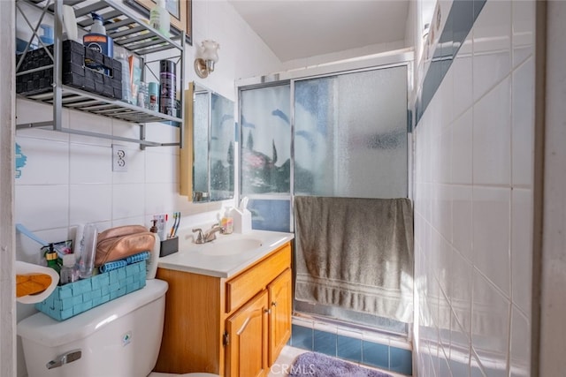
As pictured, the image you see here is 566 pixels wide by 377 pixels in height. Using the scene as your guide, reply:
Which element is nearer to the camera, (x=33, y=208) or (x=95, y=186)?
(x=33, y=208)

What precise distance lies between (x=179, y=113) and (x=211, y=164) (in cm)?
45

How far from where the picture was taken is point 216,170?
1623 mm

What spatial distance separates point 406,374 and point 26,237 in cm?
201

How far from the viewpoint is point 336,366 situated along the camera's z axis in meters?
1.58

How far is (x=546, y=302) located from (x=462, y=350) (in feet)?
1.15

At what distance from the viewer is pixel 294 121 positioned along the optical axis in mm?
1797

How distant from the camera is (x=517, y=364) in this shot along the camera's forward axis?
0.31m

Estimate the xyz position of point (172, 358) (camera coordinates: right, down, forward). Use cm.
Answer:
(-48, 74, 109)

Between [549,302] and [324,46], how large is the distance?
2.62 m

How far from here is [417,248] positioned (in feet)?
4.24

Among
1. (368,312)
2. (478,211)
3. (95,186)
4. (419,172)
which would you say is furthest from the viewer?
(368,312)

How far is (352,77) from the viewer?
64.6 inches

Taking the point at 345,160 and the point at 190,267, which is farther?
the point at 345,160

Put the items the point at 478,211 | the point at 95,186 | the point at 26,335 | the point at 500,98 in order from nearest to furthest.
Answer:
the point at 500,98, the point at 478,211, the point at 26,335, the point at 95,186

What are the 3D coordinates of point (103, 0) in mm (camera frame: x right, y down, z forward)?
(-559, -588, 780)

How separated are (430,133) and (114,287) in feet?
4.21

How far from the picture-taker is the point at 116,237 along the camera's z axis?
971 mm

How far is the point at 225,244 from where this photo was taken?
157 centimetres

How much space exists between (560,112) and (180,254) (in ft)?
4.37

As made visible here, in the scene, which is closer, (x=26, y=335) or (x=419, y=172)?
(x=26, y=335)

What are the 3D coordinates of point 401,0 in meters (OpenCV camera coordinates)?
(0.83, -1.33, 1.77)

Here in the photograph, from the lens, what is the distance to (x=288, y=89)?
1.82 metres
